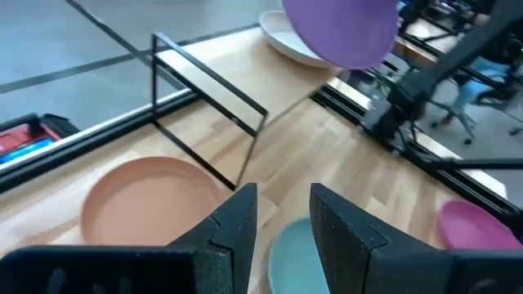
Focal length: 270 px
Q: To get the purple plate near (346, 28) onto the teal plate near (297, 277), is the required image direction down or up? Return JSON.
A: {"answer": "down"}
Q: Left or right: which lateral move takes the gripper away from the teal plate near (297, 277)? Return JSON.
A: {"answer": "left"}
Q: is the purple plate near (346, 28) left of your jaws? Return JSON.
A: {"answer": false}
